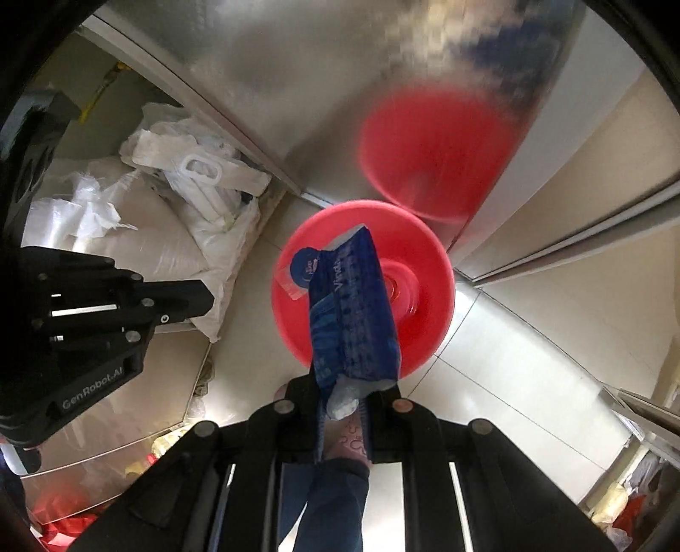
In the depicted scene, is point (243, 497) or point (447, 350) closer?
point (243, 497)

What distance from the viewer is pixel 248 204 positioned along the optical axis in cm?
41.2

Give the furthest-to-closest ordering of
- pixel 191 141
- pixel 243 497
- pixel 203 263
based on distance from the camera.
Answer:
pixel 203 263, pixel 191 141, pixel 243 497

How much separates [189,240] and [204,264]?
0.170ft

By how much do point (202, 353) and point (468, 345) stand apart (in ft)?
2.02

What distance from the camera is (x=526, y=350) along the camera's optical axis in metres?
0.45

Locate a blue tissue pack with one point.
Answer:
[353,314]

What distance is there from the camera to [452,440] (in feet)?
0.23

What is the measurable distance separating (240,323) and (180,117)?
491 mm

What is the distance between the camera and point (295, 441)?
7.2cm

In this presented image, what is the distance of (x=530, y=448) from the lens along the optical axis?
431 mm

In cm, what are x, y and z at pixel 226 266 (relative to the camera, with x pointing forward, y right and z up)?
(41.6, -20.2, 3.9)

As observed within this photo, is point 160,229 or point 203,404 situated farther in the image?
point 203,404

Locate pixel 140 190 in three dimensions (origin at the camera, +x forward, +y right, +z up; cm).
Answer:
(29.0, -31.6, 15.4)

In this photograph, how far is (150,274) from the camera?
0.35 meters

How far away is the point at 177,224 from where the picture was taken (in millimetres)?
370

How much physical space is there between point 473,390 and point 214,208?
61.6 centimetres

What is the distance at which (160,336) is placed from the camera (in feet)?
1.33
